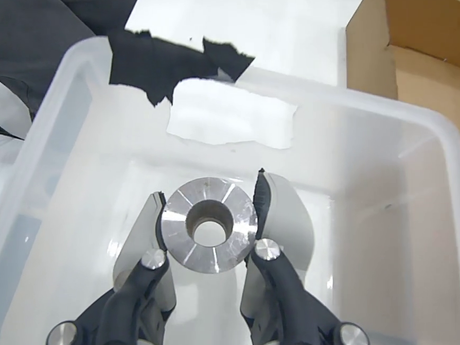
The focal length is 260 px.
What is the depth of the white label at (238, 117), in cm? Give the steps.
Actual size ≈ 7.0 cm
Edges: (173, 104), (292, 129)
Size in pixels = √((292 − 173)² + (129 − 104)²) = 122 px
Distance from the camera = focal length × actual size / size in pixels = 260 × 7.0 / 122 = 14.9 cm
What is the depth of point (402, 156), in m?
0.145
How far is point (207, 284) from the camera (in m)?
0.180
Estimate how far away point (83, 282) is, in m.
0.171
